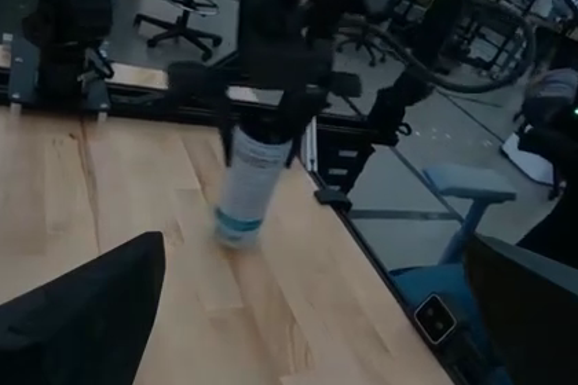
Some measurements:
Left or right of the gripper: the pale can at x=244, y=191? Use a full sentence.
To line up with the pale can at x=244, y=191, the gripper must shift left.
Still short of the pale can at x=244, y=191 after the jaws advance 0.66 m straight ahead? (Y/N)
N.
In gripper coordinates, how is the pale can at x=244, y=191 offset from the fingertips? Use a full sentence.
The TCP reaches the pale can at x=244, y=191 after a tool-frame translation of 0.056 m left, 0.117 m down and 0.341 m forward.
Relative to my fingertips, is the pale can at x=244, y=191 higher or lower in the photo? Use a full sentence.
The pale can at x=244, y=191 is higher in the photo.
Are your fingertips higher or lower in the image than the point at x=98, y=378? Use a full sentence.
The fingertips are higher in the image.
